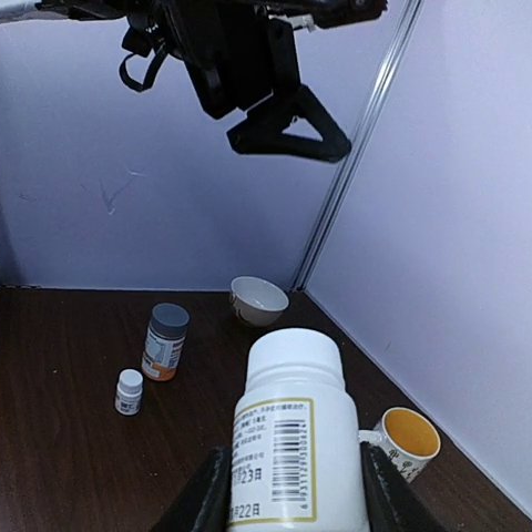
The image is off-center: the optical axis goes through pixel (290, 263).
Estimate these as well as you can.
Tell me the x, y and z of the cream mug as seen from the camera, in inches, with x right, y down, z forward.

(6.2, 9.2, 17.8)

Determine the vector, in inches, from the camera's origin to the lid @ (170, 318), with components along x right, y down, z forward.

(-6.2, 2.9, 18.6)

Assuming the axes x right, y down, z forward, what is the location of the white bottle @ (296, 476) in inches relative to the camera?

(0.1, 1.7, 2.7)

